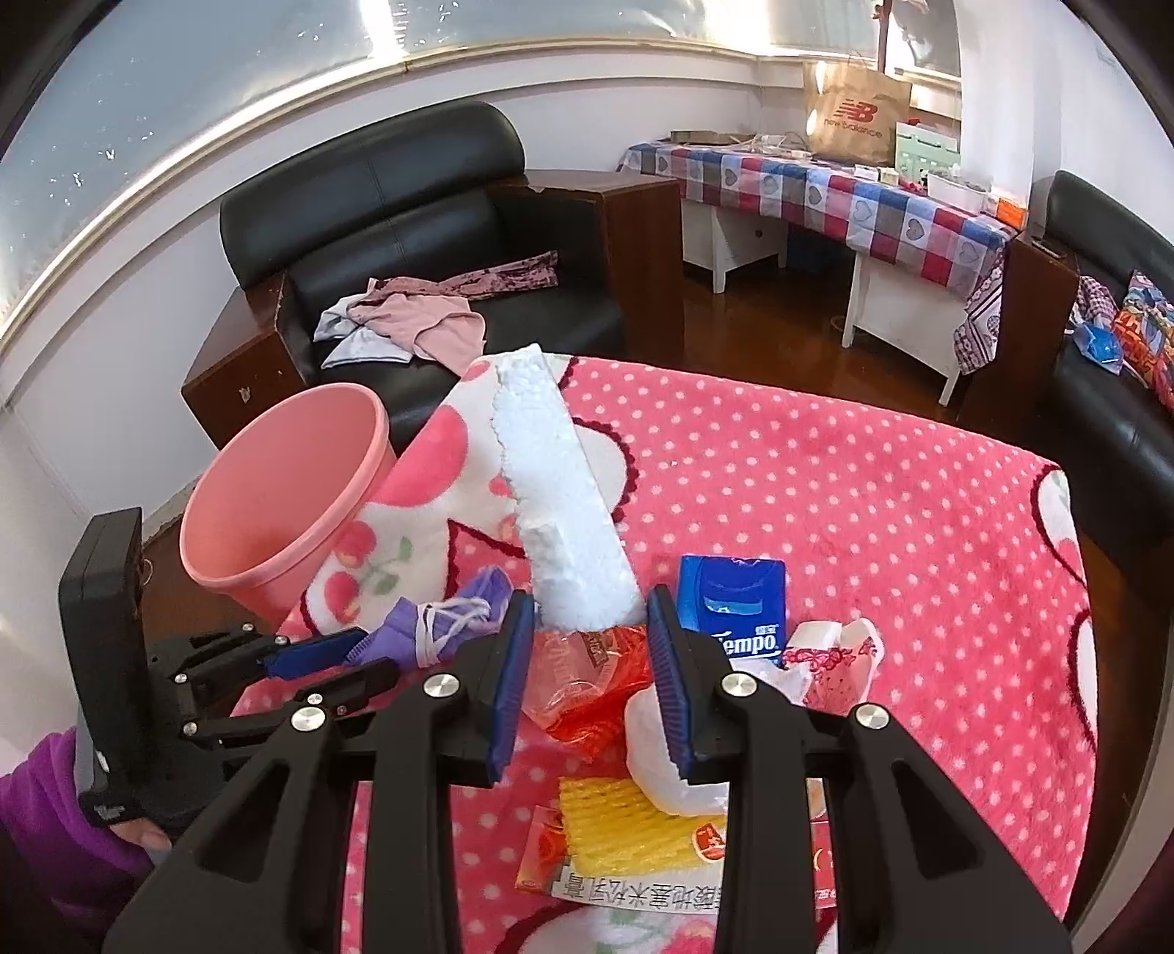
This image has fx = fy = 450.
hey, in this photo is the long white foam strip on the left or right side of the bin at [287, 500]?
right
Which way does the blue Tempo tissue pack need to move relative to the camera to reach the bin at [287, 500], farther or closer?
farther
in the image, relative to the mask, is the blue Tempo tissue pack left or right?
right
